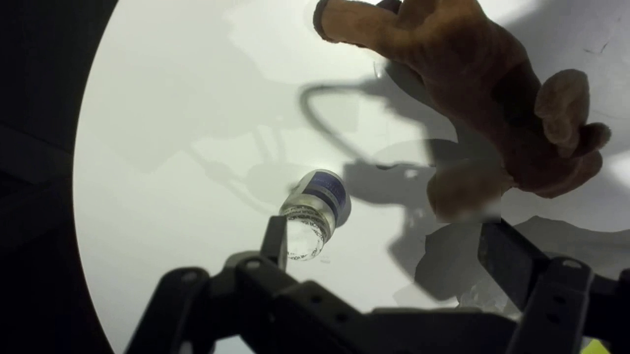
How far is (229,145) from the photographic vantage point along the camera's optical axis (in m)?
0.35

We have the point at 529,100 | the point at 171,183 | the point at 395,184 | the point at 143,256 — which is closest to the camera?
the point at 529,100

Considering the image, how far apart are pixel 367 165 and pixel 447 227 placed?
0.09 m

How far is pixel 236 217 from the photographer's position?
37.9 cm

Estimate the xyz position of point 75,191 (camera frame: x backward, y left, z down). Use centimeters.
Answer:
(-42.5, 28.4, 1.4)

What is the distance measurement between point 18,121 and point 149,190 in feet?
4.42

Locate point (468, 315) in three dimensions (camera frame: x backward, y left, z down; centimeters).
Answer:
(-9.5, -4.0, 3.6)

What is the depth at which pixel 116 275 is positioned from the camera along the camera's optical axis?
1.514 ft

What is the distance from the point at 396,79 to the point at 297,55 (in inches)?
3.32

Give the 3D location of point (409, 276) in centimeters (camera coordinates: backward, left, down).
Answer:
(-35.4, -9.1, 9.5)

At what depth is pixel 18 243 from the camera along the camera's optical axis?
1.16m

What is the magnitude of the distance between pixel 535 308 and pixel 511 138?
170 mm

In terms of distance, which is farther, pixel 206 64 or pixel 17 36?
pixel 17 36

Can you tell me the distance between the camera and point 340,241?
357mm

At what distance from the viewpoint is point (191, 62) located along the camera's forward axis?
328 millimetres

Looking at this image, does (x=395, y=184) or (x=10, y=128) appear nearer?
(x=395, y=184)

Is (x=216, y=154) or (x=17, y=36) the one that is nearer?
(x=216, y=154)

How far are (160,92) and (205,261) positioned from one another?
19.2 centimetres

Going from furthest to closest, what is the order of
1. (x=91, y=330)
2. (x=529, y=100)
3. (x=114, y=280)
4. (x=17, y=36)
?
(x=91, y=330) → (x=17, y=36) → (x=114, y=280) → (x=529, y=100)

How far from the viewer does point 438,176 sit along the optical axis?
0.25 m

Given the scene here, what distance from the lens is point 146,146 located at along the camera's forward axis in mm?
375

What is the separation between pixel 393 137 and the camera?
30.7cm

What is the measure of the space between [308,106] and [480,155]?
148 millimetres
